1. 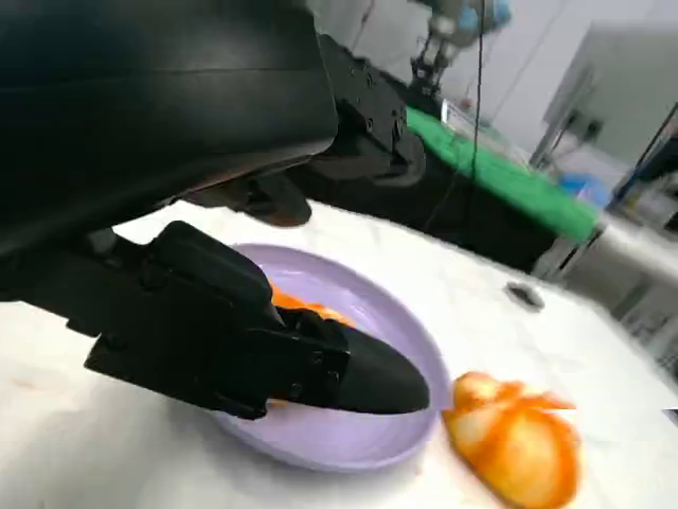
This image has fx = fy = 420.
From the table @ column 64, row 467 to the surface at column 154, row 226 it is 21.5 centimetres.
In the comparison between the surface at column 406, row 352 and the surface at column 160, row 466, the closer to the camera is the surface at column 160, row 466.
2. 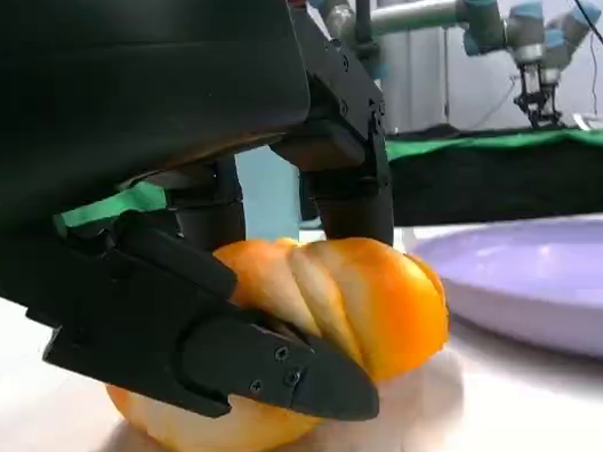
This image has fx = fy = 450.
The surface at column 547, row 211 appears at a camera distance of 71.0 centimetres.
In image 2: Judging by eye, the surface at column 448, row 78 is 187.8 centimetres from the camera.
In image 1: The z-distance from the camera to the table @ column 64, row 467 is 17.6 centimetres.
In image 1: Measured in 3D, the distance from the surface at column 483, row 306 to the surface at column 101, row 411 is 40.2 centimetres.
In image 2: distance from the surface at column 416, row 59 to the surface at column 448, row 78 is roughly 22.3 centimetres
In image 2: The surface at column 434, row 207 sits 76.5 centimetres from the camera.
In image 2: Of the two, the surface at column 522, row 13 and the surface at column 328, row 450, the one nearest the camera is the surface at column 328, row 450.
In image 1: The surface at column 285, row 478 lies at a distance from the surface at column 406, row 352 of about 15.1 centimetres.
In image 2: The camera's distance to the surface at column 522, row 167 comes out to 71.6 centimetres.
